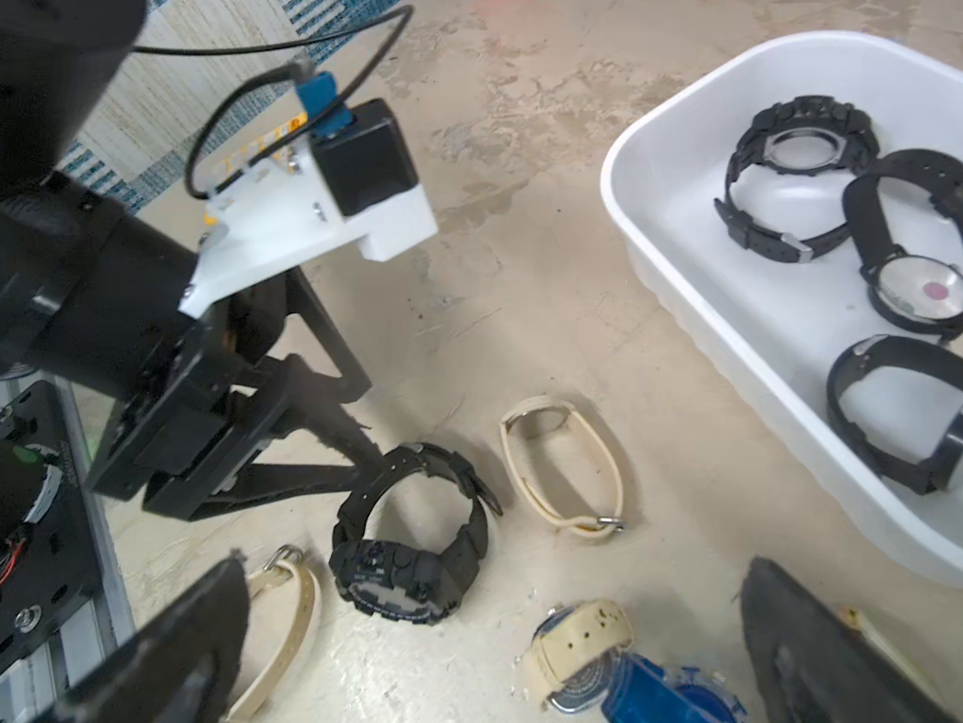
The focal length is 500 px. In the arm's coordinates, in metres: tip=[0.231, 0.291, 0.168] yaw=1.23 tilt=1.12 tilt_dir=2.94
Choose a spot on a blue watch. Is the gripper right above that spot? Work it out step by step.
Blue watch: at (656, 702)
Going straight down, the gripper lands at: (582, 648)
Error right in the picture ~ 0.023 m
Error up in the picture ~ -0.015 m
Picture right, in the arm's axes = (cos(yaw), sin(yaw)) = (cos(1.23), sin(1.23)) = (0.334, 0.942)
Picture up, in the arm's axes = (-sin(yaw), cos(yaw)) = (-0.942, 0.334)
Move = error right * picture right + error up * picture up = 0.023 * (0.334, 0.942) + (-0.015) * (-0.942, 0.334) = (0.022, 0.017) m
Goal = tip + move = (0.231, 0.291) + (0.022, 0.017) = (0.253, 0.308) m
Distance to move = sqrt(0.022**2 + 0.017**2) = 0.028 m
Lined up (within 0.02 m)? 0.028 >= 0.02, so no
